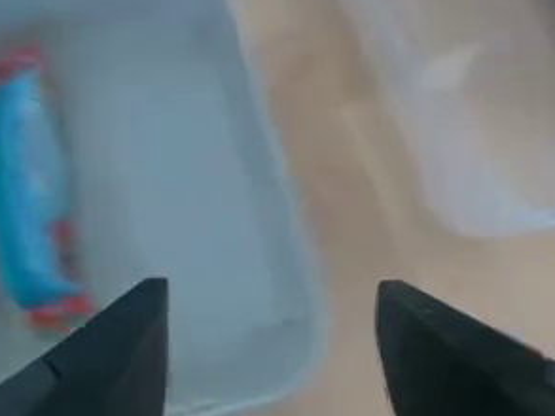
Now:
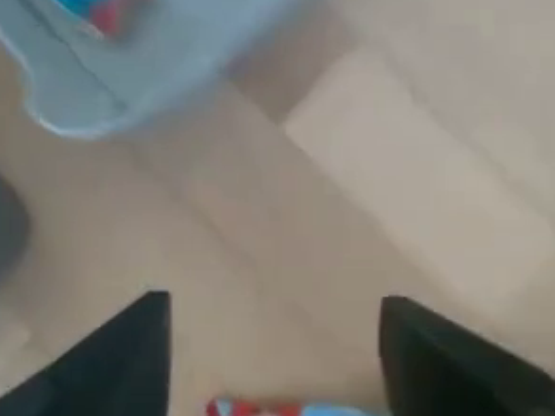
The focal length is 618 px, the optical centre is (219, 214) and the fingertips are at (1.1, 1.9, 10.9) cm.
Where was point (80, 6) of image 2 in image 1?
[25, 302]
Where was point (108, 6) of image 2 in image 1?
[51, 314]
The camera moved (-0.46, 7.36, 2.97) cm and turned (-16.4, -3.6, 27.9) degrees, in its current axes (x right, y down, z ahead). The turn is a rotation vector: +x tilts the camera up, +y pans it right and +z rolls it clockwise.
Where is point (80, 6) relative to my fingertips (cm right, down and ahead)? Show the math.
Match in image 1: (25, 302)
Lens distortion: small
Corrected for the turn = (25, 302) rotated by (16.4, 3.6, -27.9) degrees = (88, 200)
Disparity in y = 200 - 6 = 194 px
Pixels from centre = 200 - 214 = -14 px
Depth = (focal length * move down - pixels from centre * move ahead) / disparity = (618 * 7.36 - (-14) * 2.97) / 194 = (4548.48 - (-41.58)) / 194 = 4590.06 / 194 = 23.7 cm
Right of the camera = (x - centre x) * depth / focal length = (80 - 219) * 23.7 / 618 = -5.3 cm
Down from the camera = (y - centre y) * depth / focal length = (6 - 214) * 23.7 / 618 = -8.0 cm
Offset = (right, down, depth) - fingertips = (-5.3, -8.0, 23.7) - (1.1, 1.9, 10.9) = (-6.4, -9.9, 12.8) cm
Between the fingers? no
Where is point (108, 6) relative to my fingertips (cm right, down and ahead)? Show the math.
Match in image 1: (51, 314)
Lens distortion: small
Corrected for the turn = (51, 314) rotated by (16.4, 3.6, -27.9) degrees = (116, 198)
Disparity in y = 198 - 6 = 192 px
Pixels from centre = 198 - 214 = -16 px
Depth = (focal length * move down - pixels from centre * move ahead) / disparity = (618 * 7.36 - (-16) * 2.97) / 192 = (4548.48 - (-47.52)) / 192 = 4596 / 192 = 23.9 cm
Right of the camera = (x - centre x) * depth / focal length = (108 - 219) * 23.9 / 618 = -4.3 cm
Down from the camera = (y - centre y) * depth / focal length = (6 - 214) * 23.9 / 618 = -8.0 cm
Offset = (right, down, depth) - fingertips = (-4.3, -8.0, 23.9) - (1.1, 1.9, 10.9) = (-5.4, -9.9, 13.0) cm
Between the fingers? no
